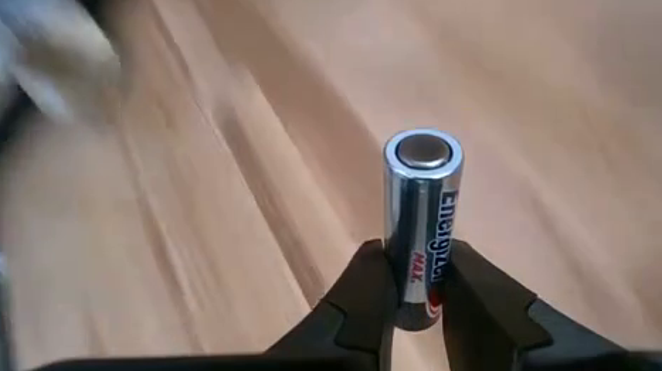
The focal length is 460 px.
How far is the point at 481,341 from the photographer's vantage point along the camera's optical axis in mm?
72

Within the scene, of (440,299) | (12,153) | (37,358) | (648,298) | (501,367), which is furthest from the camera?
(12,153)

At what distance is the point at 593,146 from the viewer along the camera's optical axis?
183mm

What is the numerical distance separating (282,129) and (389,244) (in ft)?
0.706

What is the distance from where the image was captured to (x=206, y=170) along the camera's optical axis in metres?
0.336

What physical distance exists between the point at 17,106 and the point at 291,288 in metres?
0.439

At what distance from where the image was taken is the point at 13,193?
20.61 inches

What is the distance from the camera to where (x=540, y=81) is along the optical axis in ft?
0.661

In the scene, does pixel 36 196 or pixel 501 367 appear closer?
pixel 501 367

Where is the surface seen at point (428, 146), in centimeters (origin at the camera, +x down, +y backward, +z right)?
(-0.7, -8.2, 1.8)

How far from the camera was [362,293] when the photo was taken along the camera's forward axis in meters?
0.076

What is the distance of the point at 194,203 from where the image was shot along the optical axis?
0.337 metres

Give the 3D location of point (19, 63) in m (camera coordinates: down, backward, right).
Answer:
(-0.103, -0.410, -0.258)

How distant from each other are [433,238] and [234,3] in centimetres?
31.9

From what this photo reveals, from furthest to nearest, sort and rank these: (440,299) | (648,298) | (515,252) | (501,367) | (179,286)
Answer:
1. (179,286)
2. (515,252)
3. (648,298)
4. (440,299)
5. (501,367)

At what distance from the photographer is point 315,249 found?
264mm

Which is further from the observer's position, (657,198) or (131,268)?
(131,268)

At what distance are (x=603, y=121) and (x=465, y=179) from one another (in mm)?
64

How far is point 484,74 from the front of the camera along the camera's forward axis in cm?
21.9

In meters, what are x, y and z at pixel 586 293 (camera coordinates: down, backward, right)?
(0.044, -0.176, 0.103)

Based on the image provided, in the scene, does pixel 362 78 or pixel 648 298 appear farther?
pixel 362 78

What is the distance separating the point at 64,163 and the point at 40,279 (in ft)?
0.361

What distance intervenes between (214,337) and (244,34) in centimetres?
20.8
